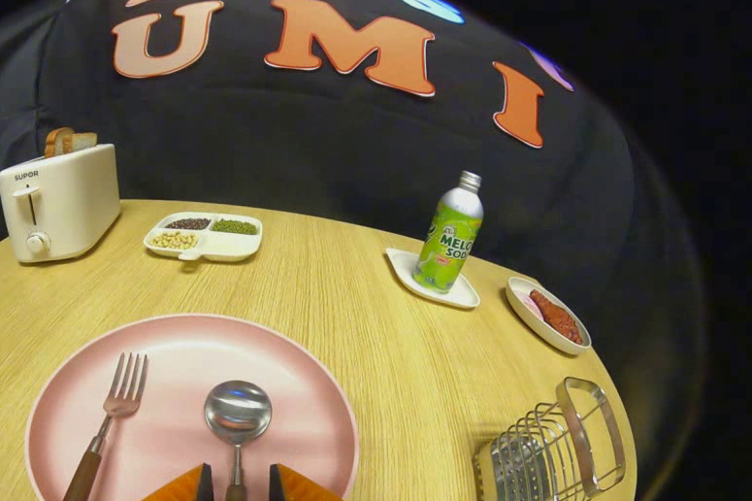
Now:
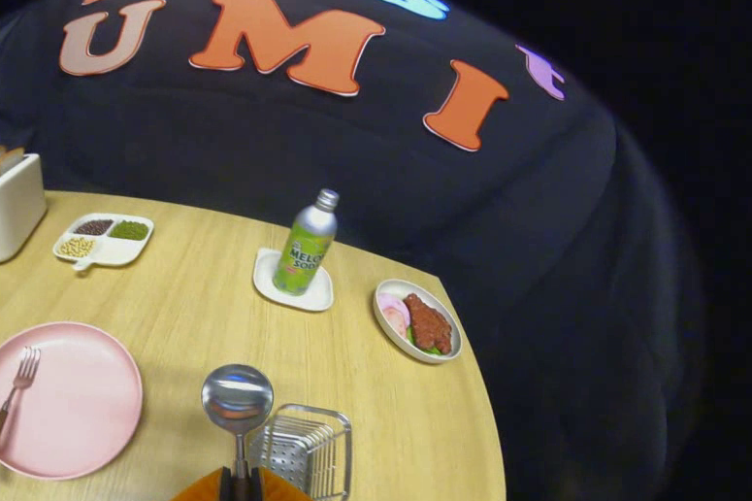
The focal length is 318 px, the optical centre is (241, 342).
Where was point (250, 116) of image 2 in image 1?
[336, 116]
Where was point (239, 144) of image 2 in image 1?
[329, 145]
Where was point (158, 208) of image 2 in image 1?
[253, 211]
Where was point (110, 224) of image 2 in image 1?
[207, 222]
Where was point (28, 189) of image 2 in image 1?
[105, 177]
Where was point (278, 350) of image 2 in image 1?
[456, 348]
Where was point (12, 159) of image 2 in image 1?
[84, 141]
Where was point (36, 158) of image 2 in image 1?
[110, 147]
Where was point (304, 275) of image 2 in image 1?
[455, 266]
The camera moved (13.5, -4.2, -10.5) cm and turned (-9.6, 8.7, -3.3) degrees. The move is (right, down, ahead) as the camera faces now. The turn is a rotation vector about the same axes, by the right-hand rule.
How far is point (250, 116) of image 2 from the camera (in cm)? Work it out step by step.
Same point in image 1: (336, 116)
Lens distortion: too large to triangulate
Estimated depth ≈ 48.8 cm
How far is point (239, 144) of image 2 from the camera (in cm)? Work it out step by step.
Same point in image 1: (329, 145)
Lens distortion: too large to triangulate
Estimated depth ≈ 54.3 cm
